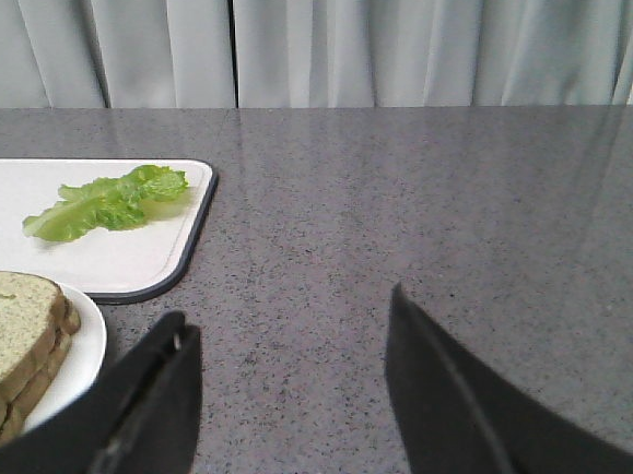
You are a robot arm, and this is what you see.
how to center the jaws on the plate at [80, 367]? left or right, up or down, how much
Left by 5.4 inches; down by 6.3 inches.
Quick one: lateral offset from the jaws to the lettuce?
Left by 6.7 inches.
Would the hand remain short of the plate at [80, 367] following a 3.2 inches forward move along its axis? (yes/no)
Yes.
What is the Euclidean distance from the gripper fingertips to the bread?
11.7 inches.
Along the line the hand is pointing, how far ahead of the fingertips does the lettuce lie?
15.2 inches.
